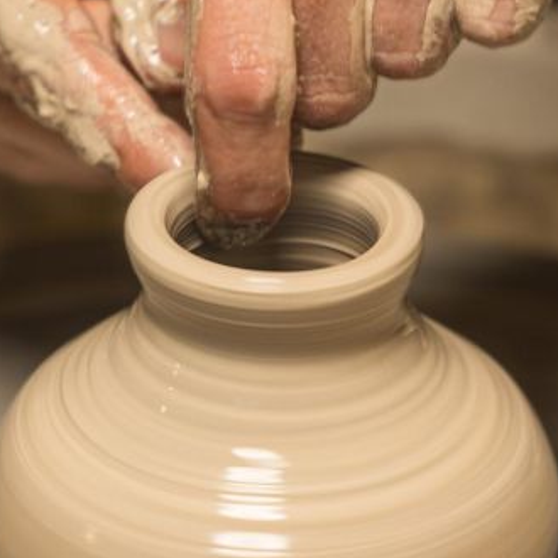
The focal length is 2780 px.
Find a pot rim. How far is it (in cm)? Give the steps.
Pixel: (279, 284)
Edge pixels: (127, 251), (421, 230)
Size in pixels = sqrt((421 - 127)^2 + (251 - 230)^2) = 295 px
True size ≈ 5.5 cm
Depth = focal length * true size / size in pixels = 2780 * 5.5 / 295 = 51.8 cm
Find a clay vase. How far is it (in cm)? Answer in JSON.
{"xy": [271, 486], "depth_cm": 51.5}
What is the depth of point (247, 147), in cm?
51.9
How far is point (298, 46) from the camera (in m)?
0.529
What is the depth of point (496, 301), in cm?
71.3
